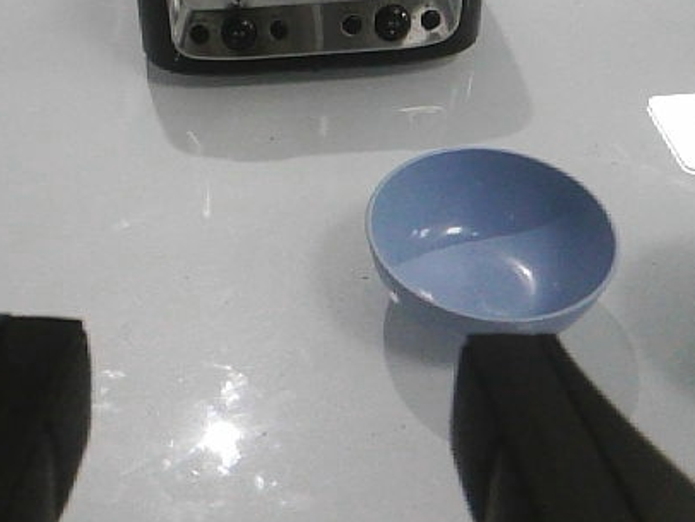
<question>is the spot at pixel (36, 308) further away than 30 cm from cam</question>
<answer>Yes.</answer>
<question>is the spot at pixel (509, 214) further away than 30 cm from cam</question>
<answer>Yes.</answer>
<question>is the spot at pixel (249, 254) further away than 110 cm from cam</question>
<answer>No.</answer>
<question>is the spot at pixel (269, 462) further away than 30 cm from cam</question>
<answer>Yes.</answer>
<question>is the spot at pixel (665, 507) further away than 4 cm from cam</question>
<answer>Yes.</answer>
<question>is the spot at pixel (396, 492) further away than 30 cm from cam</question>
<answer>Yes.</answer>
